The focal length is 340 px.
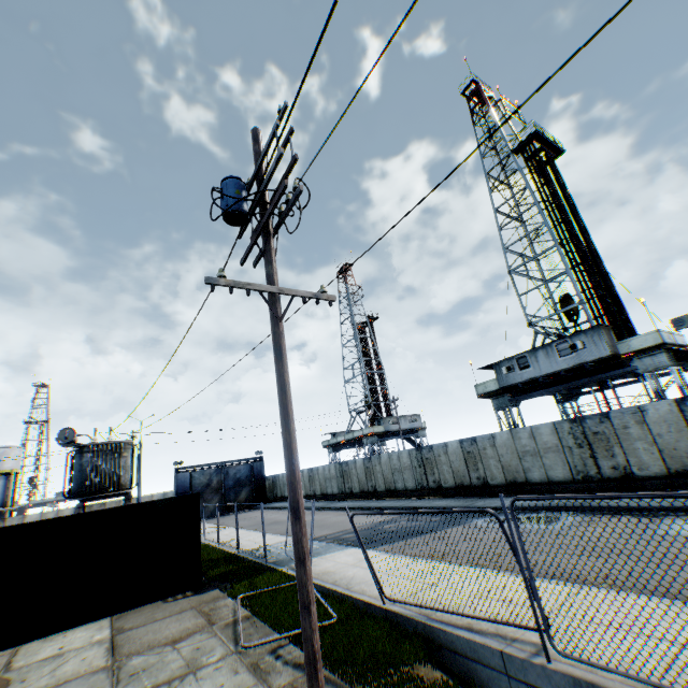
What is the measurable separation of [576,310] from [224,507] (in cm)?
4360

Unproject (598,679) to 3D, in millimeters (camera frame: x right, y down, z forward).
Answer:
(3248, 4292, 4395)

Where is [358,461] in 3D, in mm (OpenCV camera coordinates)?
(1316, 10677, 31203)

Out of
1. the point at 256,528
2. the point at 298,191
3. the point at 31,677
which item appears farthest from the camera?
the point at 256,528

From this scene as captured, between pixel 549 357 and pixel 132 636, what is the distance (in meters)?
22.9

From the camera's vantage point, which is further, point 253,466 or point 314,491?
point 253,466

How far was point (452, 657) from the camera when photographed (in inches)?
241

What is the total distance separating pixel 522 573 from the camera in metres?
5.25

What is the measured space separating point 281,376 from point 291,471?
1.41 meters

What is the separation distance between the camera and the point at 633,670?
4.45 meters

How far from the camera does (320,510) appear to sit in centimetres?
2977

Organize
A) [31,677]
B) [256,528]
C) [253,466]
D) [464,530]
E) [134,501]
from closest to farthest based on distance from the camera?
[31,677]
[464,530]
[256,528]
[134,501]
[253,466]

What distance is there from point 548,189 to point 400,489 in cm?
2602

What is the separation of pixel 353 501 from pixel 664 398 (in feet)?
75.3

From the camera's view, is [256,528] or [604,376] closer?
[604,376]

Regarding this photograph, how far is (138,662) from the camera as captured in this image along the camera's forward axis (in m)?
7.05

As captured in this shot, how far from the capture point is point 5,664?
319 inches

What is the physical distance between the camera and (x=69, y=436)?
733 inches

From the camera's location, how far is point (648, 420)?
14469 mm

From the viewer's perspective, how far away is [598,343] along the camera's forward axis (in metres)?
19.2

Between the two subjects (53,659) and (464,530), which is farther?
(464,530)

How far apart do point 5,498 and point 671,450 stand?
2579 inches

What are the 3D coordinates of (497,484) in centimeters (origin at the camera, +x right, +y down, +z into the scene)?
(889, 814, 1997)
